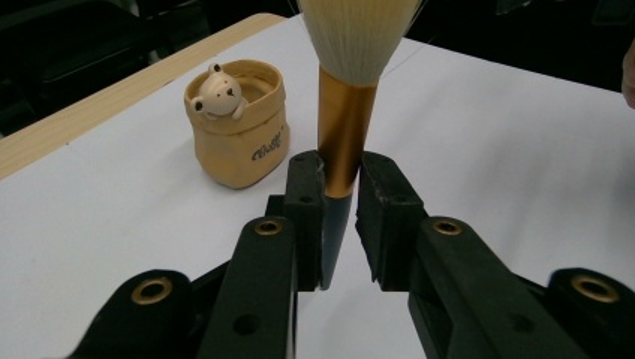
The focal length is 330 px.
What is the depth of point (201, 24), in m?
1.749
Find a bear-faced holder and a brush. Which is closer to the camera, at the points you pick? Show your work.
Bear-faced holder: at (237, 115), depth ≈ 22.4 cm
Brush: at (355, 27), depth ≈ 7.3 cm
Comparison: 7.3 < 22.4
Closer to the camera: brush
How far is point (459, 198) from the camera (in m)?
0.270
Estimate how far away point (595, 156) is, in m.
0.301
